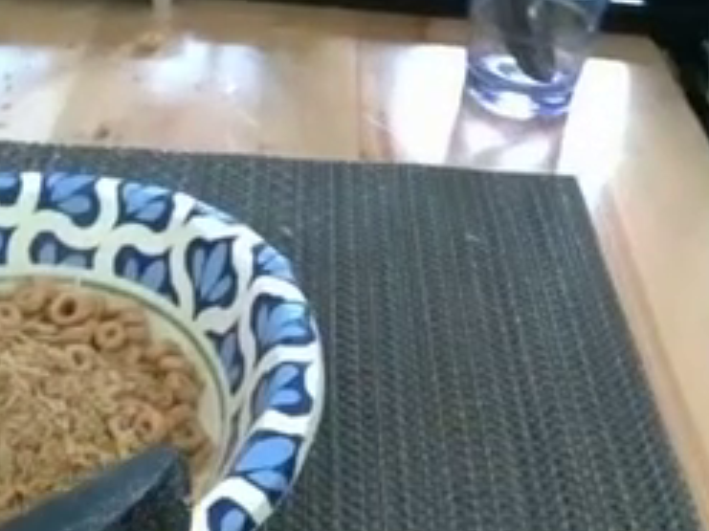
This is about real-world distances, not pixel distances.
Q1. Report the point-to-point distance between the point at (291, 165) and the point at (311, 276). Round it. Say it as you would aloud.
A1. Eight centimetres.

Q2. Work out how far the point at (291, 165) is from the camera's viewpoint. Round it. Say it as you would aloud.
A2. Forty-three centimetres.

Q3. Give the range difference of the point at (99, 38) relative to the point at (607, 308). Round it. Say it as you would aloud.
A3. Fourteen centimetres.

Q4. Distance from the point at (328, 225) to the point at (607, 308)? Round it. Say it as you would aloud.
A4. Twelve centimetres.

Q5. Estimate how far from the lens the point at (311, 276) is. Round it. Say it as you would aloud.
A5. Thirty-seven centimetres.

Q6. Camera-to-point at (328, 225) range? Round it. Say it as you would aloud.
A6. Forty centimetres.

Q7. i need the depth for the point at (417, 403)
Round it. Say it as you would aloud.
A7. Thirty-three centimetres.

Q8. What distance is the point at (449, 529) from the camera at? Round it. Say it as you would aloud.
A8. Twenty-eight centimetres.

